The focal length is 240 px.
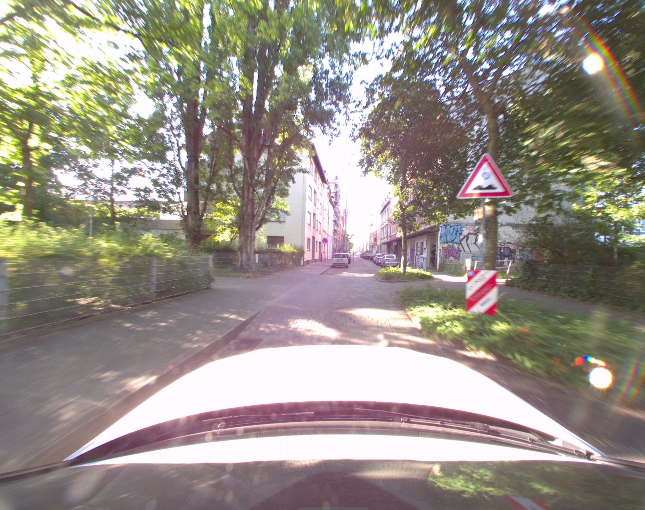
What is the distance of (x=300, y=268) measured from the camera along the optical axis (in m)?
19.4

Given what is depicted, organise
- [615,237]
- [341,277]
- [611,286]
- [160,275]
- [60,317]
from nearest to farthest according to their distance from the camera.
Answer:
[60,317], [160,275], [611,286], [341,277], [615,237]

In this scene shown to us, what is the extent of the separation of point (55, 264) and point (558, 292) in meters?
13.8

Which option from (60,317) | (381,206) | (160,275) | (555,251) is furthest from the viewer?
(381,206)

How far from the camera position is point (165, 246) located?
20.5 feet

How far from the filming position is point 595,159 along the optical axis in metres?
3.85

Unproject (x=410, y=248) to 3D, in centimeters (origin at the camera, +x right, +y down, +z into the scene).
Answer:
(1072, -67, 3083)

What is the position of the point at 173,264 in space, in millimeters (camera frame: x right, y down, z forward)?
(-4135, 298, 6485)

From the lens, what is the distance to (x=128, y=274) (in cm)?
520

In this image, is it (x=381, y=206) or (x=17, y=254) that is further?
(x=381, y=206)

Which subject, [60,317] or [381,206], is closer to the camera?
[60,317]

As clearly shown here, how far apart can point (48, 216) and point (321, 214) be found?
88.9 feet

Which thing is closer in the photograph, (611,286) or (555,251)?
(611,286)

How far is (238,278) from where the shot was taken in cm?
1169

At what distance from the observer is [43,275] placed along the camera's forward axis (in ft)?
12.8

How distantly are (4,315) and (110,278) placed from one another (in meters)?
1.86

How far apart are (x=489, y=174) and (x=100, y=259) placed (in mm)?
7190

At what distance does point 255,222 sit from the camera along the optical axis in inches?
536

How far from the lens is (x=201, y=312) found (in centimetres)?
530

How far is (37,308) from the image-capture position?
12.3 feet

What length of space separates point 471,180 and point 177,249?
24.4ft

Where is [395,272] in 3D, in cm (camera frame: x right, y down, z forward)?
(405, 109, 1432)

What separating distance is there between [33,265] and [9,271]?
2.13 ft
